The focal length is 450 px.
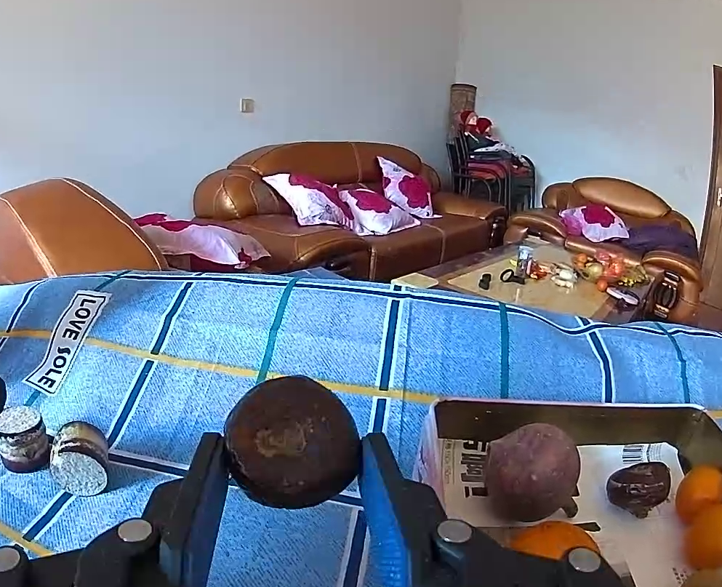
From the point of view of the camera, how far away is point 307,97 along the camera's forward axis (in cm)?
285.4

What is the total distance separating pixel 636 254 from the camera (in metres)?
2.719

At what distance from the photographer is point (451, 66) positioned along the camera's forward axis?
13.312 feet

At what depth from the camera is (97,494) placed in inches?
7.52

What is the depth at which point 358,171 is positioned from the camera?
9.556 ft

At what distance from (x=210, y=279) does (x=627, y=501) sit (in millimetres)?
324

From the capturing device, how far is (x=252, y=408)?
0.369 feet

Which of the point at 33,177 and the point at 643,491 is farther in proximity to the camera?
the point at 33,177

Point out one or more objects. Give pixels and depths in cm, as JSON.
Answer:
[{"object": "purplish round fruit", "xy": [532, 473], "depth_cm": 18.5}, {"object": "small dark fruit", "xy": [639, 487], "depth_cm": 19.1}, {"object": "dark brown round fruit", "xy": [294, 444], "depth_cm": 10.7}, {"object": "open pink box", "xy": [561, 411], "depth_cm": 23.4}]

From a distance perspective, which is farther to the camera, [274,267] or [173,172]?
[173,172]

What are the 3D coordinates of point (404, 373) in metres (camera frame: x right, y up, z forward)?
(0.028, -0.050, 0.282)

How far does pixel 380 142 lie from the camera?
3.455 m

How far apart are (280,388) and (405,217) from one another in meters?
2.570

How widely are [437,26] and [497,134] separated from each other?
1204 millimetres

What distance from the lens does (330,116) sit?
3.042 meters

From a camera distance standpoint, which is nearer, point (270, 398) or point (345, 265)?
point (270, 398)

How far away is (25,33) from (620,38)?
4443 mm

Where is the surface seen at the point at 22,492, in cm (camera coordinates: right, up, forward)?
(-18.0, -10.7, 17.3)
